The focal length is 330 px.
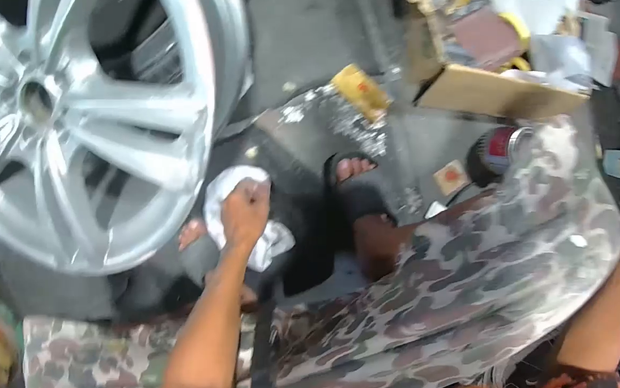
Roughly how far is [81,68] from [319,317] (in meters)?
0.44

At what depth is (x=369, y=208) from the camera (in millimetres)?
627

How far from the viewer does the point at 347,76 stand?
2.006 feet

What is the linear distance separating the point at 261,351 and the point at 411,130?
0.53 meters

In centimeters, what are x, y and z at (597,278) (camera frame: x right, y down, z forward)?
(24.5, 6.6, 19.1)

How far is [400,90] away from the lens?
64.9cm

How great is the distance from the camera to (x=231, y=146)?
658mm

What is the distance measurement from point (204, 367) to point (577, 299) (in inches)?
15.17

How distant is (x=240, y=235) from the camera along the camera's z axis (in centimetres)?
48.3

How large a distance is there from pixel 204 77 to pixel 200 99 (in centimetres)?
2.4

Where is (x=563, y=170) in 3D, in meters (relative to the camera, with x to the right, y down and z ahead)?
(0.221, -0.026, 0.224)

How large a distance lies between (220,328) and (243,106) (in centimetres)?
44.0

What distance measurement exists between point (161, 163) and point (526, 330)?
41.5 centimetres

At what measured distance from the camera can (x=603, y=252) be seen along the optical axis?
0.18 m

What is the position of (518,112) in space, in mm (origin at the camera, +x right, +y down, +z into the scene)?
(450, -186, 593)

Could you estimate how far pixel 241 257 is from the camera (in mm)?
452

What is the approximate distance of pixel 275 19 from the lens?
1.992ft

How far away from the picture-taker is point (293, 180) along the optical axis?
0.67 m
